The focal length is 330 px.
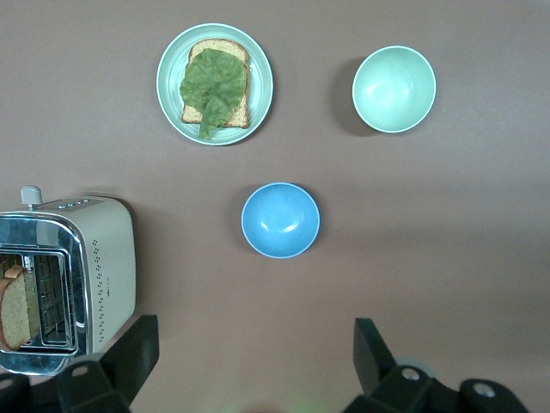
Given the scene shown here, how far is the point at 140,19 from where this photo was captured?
57.1 centimetres

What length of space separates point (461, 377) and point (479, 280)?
213mm

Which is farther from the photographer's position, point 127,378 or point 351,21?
point 351,21

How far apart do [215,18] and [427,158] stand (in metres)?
0.451

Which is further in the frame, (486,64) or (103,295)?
(486,64)

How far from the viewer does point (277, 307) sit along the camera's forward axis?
2.185ft

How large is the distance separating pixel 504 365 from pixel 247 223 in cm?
60.4

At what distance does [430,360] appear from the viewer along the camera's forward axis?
26.85 inches

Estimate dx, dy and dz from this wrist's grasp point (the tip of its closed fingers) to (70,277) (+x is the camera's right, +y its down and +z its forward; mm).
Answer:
(-283, 33, 304)

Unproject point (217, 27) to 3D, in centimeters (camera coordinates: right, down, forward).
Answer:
(-10.0, -30.5, 55.4)

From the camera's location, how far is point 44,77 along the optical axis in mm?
589

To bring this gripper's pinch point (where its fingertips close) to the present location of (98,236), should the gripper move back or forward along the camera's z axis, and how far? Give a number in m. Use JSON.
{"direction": "forward", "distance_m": 0.339}

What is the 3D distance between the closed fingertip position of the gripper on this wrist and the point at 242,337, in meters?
0.554

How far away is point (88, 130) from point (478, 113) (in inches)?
27.87

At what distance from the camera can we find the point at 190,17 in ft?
1.867

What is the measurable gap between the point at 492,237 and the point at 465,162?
0.158 m

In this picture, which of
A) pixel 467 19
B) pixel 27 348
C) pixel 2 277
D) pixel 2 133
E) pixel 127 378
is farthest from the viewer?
pixel 2 133

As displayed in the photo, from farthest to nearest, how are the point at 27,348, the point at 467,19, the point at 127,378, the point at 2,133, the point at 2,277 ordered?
the point at 2,133
the point at 467,19
the point at 27,348
the point at 2,277
the point at 127,378

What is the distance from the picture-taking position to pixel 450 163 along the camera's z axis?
60.9 centimetres

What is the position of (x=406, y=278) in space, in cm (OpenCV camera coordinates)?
(25.1, 13.3, 65.0)

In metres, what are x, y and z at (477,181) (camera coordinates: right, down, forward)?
(0.371, -0.054, 0.614)

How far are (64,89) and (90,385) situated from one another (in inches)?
25.65

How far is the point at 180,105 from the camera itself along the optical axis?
58.7cm

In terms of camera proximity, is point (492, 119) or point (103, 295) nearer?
point (103, 295)

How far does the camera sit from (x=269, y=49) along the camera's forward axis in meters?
0.577

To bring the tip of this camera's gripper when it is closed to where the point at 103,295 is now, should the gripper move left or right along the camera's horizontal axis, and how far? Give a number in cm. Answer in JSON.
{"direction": "left", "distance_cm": 26.1}

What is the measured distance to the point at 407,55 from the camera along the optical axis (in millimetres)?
540
